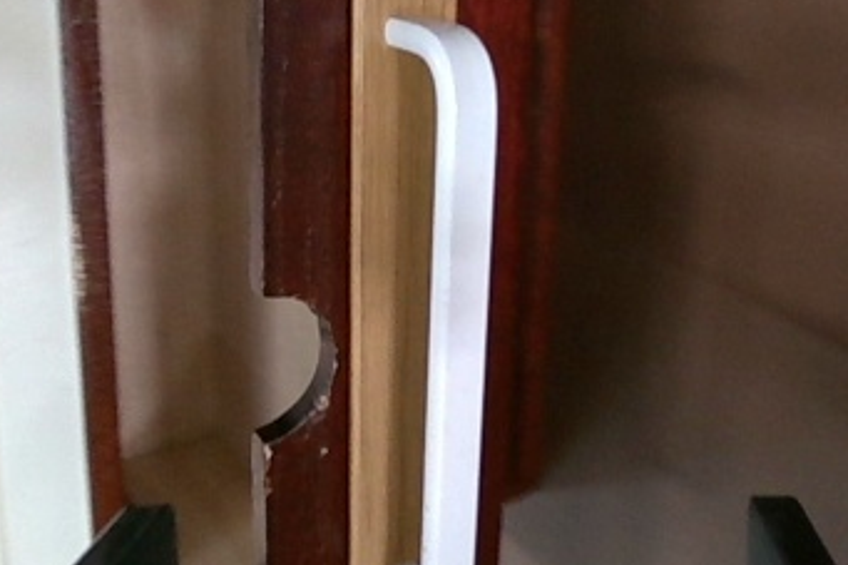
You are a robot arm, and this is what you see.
Hey, is the white loop handle located at (456, 294) within 150 mm of your fingertips right now? Yes or no? Yes.
